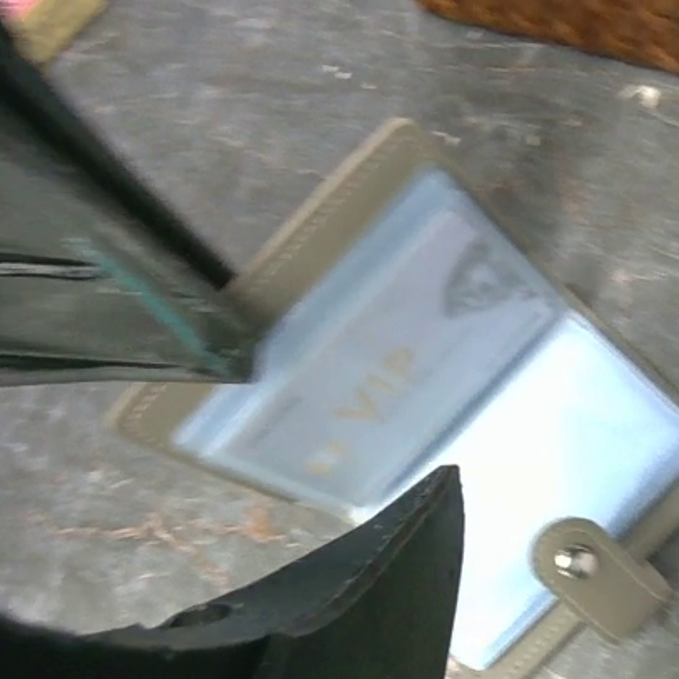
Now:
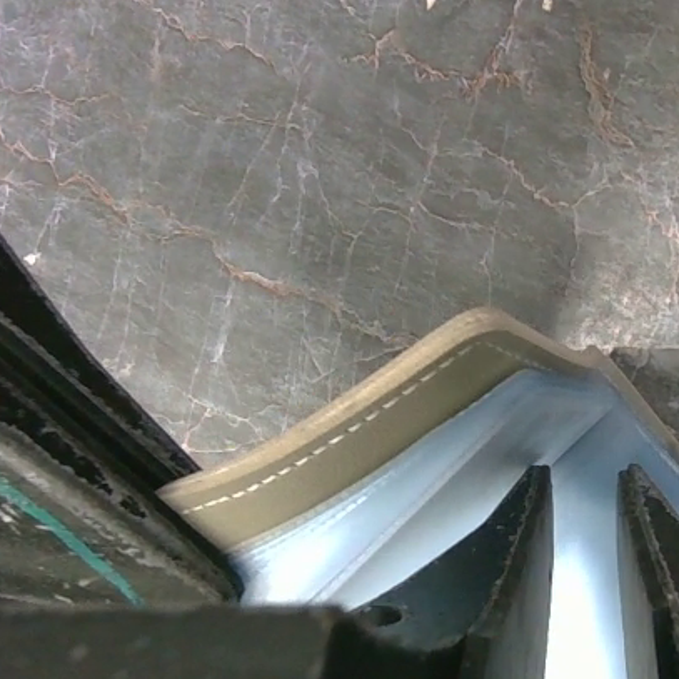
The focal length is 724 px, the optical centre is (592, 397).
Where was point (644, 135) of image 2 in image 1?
[599, 218]
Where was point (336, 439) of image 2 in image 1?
moved
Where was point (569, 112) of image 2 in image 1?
[548, 205]
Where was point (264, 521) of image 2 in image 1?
moved
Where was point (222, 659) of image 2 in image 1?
on the gripper
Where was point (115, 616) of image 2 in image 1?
on the gripper
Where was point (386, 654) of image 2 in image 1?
on the gripper
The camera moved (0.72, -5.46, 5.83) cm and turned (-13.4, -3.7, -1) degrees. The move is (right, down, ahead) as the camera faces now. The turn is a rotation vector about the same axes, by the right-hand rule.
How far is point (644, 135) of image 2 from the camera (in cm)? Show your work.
Same point in image 1: (599, 218)
Lens distortion: small
Without the rotation = (599, 218) rotated by (13.4, 3.7, 1) degrees = (654, 23)
Disparity in y = 23 − 135 = -112 px
Pixels from centre = 23 − 397 = -374 px
Depth = (focal length × move down − pixels from centre × move ahead) / disparity = (724 × (-5.46) − (-374) × 5.83) / (-112) = (-3953.04 − (-2180.42)) / (-112) = -1772.62 / (-112) = 15.8 cm
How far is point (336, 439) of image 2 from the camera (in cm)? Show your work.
Same point in image 1: it moved, so can't triangulate
Estimated depth ≈ 9.2 cm
